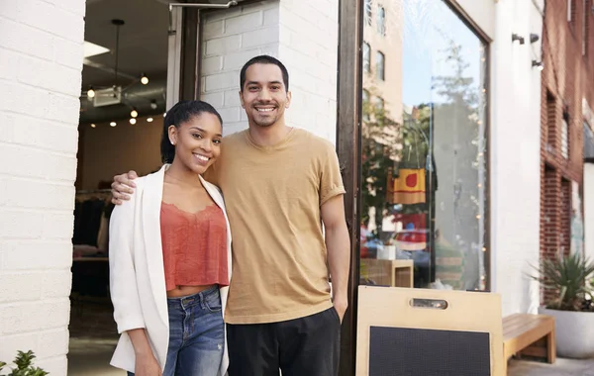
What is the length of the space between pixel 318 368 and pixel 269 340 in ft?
0.68

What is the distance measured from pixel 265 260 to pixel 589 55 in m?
13.7

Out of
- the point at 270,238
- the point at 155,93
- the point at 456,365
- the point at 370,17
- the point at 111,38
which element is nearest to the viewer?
the point at 270,238

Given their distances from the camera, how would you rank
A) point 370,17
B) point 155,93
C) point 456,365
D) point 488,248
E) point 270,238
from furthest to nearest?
point 155,93 → point 488,248 → point 370,17 → point 456,365 → point 270,238

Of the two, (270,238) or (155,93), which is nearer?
(270,238)

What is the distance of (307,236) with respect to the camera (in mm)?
2322

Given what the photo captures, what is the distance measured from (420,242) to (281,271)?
3.13 metres

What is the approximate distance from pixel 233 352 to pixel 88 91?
7609 mm

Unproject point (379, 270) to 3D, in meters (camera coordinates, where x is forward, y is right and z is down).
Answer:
(4.38, 0.59, 0.59)

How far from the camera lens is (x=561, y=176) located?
10000mm

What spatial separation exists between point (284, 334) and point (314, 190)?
0.55 metres

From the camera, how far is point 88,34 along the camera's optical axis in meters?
7.20

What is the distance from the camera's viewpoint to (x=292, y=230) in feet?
7.44

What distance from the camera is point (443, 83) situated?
18.5 feet

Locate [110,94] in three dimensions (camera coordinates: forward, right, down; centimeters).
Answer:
(991, -301, -151)

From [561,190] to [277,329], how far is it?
385 inches

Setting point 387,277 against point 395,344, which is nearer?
point 395,344

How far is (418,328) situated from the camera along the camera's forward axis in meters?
2.91

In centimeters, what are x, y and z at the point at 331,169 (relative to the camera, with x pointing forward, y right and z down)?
(239, 13, -7)

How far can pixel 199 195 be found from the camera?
214 cm

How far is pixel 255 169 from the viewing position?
230cm

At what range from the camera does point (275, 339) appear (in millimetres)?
2217

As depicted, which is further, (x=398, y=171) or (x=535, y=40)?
(x=535, y=40)
